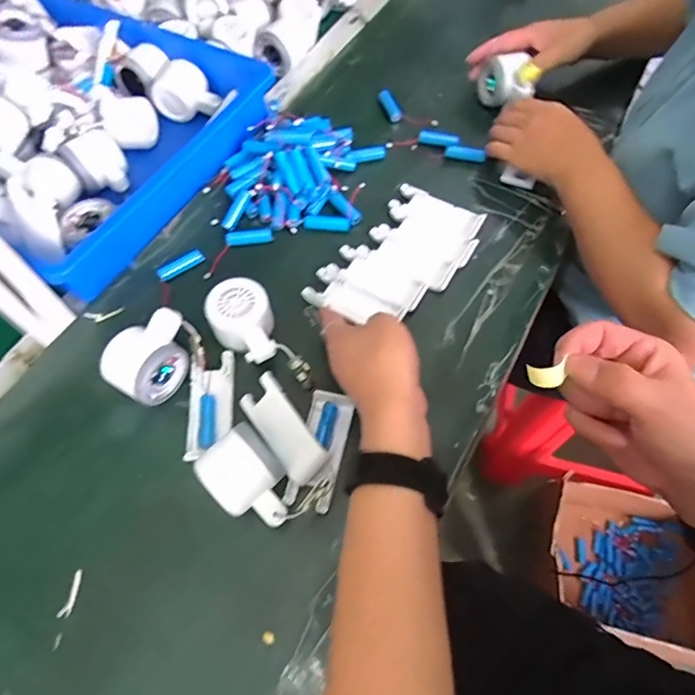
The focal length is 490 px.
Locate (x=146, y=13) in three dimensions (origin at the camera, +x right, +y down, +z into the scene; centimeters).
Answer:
(-29.4, -48.9, 71.4)

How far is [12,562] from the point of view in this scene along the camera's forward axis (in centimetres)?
40.6

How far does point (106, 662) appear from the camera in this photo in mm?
381

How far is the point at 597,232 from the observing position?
0.482 m

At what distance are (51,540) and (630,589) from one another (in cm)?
116.7

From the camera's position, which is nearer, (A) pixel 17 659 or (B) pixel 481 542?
(A) pixel 17 659

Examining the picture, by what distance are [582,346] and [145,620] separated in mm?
399

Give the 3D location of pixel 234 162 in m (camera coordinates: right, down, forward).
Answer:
(-0.136, -0.223, 0.588)

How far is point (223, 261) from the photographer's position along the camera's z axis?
543 mm

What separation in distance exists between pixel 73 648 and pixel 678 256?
58.7 centimetres

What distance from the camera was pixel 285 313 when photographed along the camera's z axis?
0.512m

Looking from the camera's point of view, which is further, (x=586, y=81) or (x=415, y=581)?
(x=586, y=81)

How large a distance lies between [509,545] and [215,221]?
1.004 metres

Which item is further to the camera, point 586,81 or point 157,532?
point 586,81

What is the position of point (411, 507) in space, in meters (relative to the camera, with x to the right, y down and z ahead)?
(0.039, 0.100, 0.303)

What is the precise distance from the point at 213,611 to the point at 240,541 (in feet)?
0.191

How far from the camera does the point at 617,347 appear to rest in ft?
1.058

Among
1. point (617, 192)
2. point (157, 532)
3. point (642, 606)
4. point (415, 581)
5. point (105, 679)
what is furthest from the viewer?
point (642, 606)

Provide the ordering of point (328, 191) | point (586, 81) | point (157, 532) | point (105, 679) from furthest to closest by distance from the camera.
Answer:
point (586, 81) → point (328, 191) → point (157, 532) → point (105, 679)

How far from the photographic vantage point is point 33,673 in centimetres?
37.3

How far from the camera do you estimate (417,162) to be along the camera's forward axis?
0.623 m

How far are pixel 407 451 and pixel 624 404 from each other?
0.432ft

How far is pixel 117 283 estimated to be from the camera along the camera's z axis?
0.525 m
